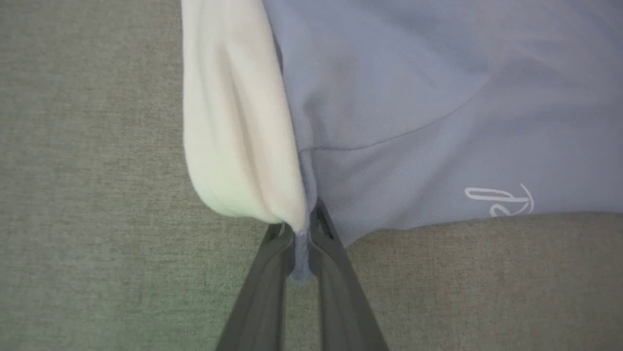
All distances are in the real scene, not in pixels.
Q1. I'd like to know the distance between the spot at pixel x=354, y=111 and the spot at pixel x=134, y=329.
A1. 13.7cm

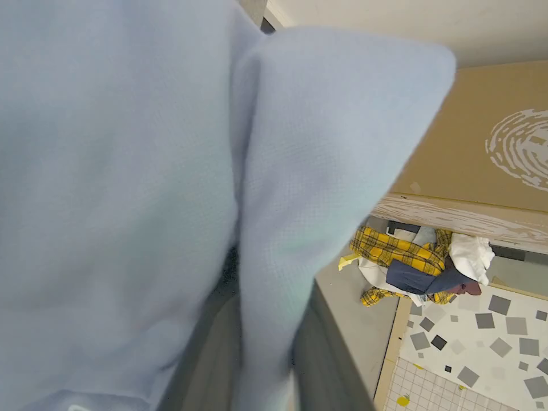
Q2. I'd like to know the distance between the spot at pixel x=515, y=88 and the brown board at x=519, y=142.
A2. 9.4cm

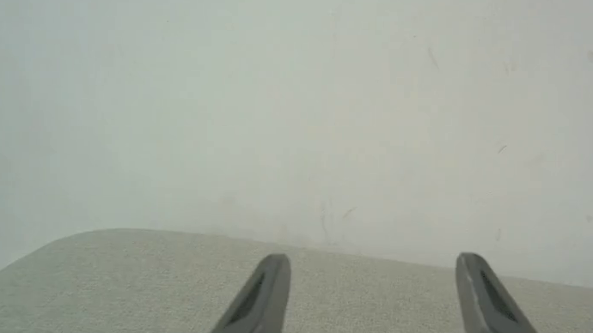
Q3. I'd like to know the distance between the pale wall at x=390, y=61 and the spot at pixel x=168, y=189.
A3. 38.5cm

